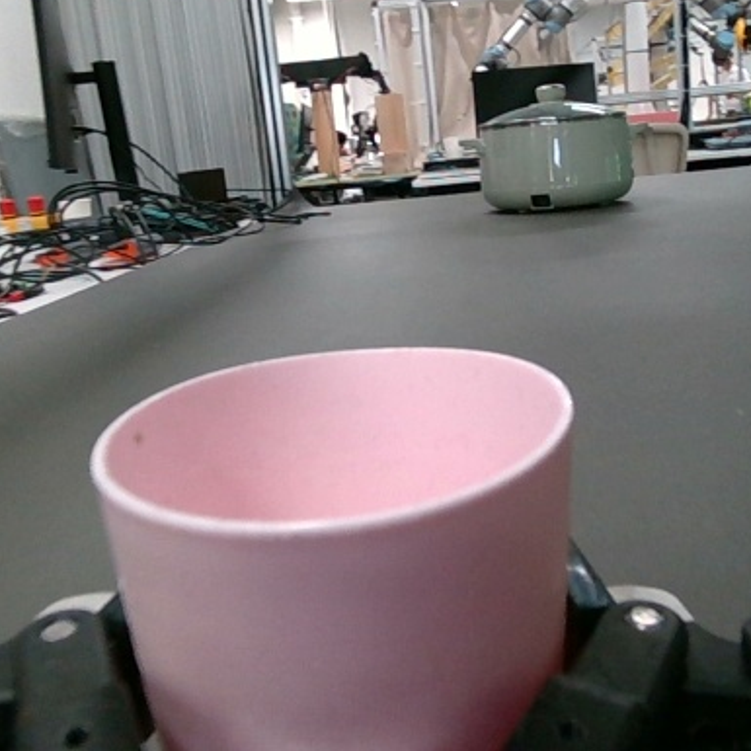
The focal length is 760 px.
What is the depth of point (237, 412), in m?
0.140
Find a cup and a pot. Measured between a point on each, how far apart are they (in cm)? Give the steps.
Cup: at (336, 527), depth: about 8.5 cm
Pot: at (553, 155), depth: about 113.1 cm
Difference in the image plane: about 30.3 cm
Depth difference = 113.1 - 8.5 = 104.6 cm
Distance = sqrt(difference in the image plane^2 + depth difference^2) = sqrt(30.3^2 + 104.6^2) = 108.9 cm
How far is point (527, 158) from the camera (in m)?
1.145
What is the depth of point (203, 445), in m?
0.133
